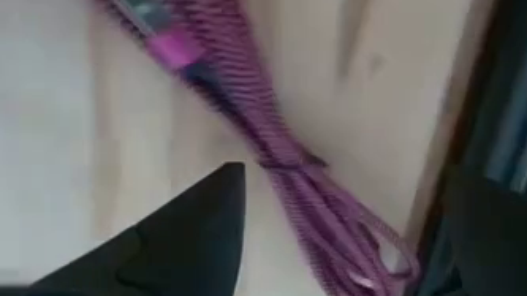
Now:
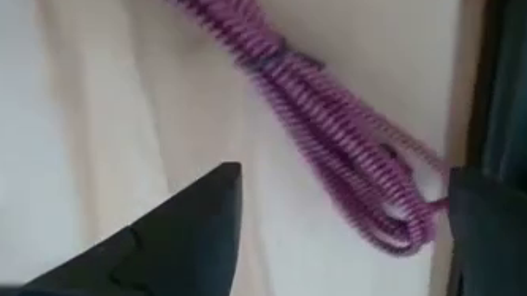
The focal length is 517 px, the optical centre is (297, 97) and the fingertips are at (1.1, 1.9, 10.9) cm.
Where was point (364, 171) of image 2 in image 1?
[343, 245]
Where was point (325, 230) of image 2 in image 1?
out of view
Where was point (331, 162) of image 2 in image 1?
[317, 238]
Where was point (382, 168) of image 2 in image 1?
[357, 244]
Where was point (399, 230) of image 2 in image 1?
out of view
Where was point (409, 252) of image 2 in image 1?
out of view
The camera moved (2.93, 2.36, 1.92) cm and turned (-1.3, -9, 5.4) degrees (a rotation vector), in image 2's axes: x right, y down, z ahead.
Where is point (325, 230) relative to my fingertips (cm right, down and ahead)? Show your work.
Same point in image 1: out of view, so can't triangulate
Depth by eye ≈ 17.4 cm
Right of the camera = (x - centre x) · depth / focal length = (325 - 297) · 17.4 / 517 = 0.9 cm
Down from the camera = (y - centre y) · depth / focal length = (230 - 97) · 17.4 / 517 = 4.5 cm
Offset = (right, down, depth) - fingertips = (0.9, 4.5, 17.4) - (1.1, 1.9, 10.9) = (-0.2, 2.6, 6.5) cm
Between the fingers? no
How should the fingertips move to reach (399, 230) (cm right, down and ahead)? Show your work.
Same point in image 1: out of view, so can't triangulate
Depth by eye ≈ 16.0 cm
Right of the camera = (x - centre x) · depth / focal length = (399 - 297) · 16.0 / 517 = 3.2 cm
Down from the camera = (y - centre y) · depth / focal length = (230 - 97) · 16.0 / 517 = 4.1 cm
Offset = (right, down, depth) - fingertips = (3.2, 4.1, 16.0) - (1.1, 1.9, 10.9) = (2.1, 2.2, 5.1) cm
Between the fingers? no
